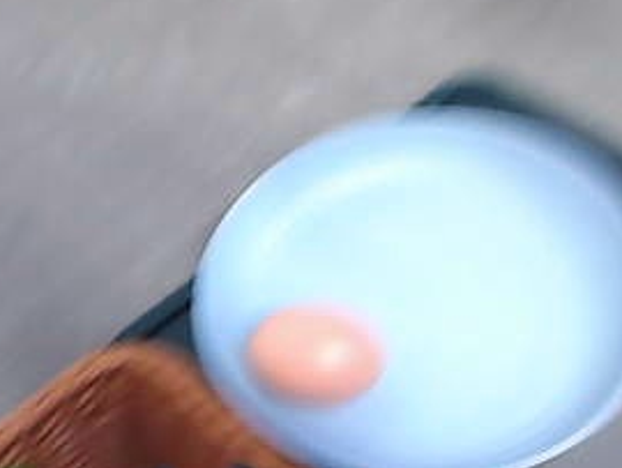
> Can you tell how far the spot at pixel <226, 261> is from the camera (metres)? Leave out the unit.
0.517
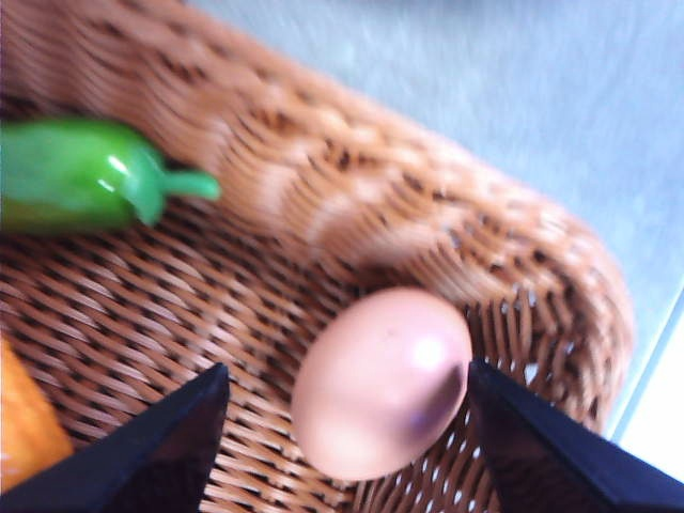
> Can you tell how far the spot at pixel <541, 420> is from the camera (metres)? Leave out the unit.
0.092
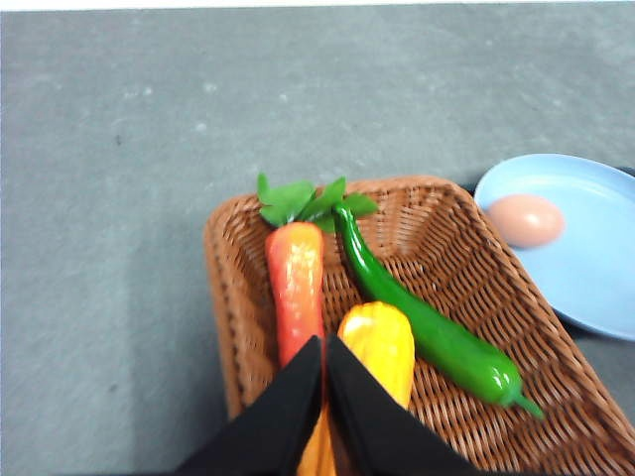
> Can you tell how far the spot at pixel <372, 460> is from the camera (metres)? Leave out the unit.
0.069
